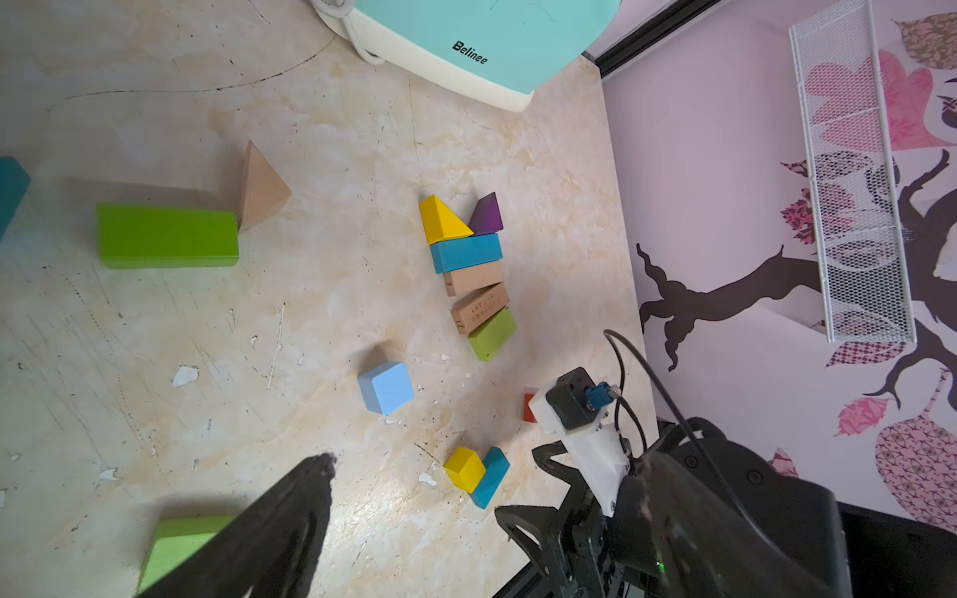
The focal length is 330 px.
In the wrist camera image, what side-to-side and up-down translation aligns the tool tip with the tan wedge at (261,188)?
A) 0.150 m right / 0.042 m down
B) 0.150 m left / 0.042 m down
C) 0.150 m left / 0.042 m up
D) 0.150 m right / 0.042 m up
C)

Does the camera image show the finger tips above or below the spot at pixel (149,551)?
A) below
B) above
B)

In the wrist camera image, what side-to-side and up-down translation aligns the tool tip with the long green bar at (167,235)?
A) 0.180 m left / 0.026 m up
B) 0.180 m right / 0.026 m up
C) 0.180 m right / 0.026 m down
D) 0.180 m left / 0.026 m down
A)

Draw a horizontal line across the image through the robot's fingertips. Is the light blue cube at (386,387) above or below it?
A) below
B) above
B)

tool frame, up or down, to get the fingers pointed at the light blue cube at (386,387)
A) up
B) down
B)

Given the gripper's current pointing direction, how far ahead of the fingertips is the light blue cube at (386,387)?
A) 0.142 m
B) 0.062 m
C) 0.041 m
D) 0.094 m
A)

